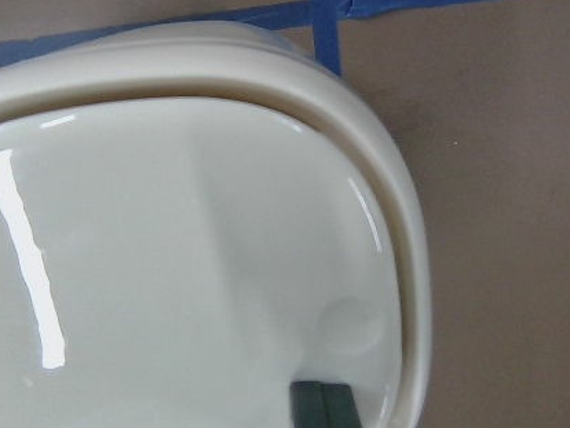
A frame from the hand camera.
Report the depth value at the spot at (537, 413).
327 millimetres or so.
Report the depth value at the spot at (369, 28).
253 millimetres or so.
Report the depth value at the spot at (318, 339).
147 millimetres or so.
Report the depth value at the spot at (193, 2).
246 millimetres or so.
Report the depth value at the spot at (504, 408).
324 millimetres or so.
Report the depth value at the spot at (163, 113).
126 millimetres or so.
